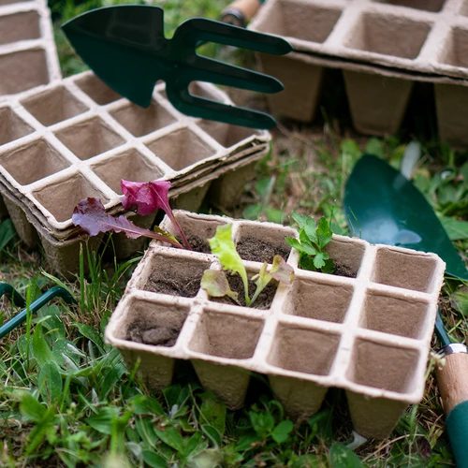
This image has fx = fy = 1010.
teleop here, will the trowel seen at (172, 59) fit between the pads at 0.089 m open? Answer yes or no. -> yes
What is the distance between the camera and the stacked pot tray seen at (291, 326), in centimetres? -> 57.1 cm
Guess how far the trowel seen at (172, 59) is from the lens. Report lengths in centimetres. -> 70.5 cm
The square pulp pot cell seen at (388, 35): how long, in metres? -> 0.059 m
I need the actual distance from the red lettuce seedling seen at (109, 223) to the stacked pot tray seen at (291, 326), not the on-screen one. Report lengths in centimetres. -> 13.1 cm
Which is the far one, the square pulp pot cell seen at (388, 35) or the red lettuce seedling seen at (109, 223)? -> the square pulp pot cell
